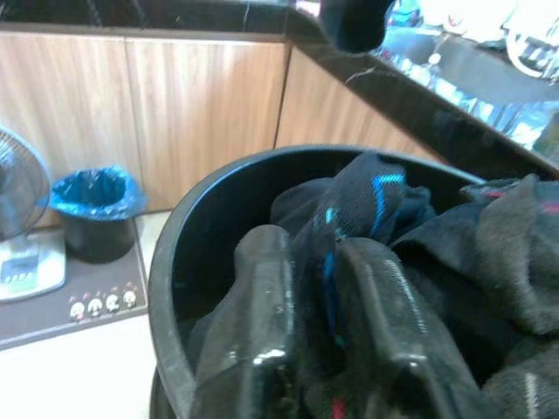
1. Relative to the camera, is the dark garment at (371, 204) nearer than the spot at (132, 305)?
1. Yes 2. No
1. Yes
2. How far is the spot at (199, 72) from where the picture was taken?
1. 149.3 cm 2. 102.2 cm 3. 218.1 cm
2. 102.2 cm
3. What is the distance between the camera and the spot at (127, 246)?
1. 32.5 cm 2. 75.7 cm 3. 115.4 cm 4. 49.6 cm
3. 115.4 cm
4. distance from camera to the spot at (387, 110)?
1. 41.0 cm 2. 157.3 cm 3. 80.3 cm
3. 80.3 cm
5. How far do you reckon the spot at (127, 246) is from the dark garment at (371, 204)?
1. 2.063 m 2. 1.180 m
2. 1.180 m
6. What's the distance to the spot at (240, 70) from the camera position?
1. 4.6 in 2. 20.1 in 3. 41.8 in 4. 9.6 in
3. 41.8 in
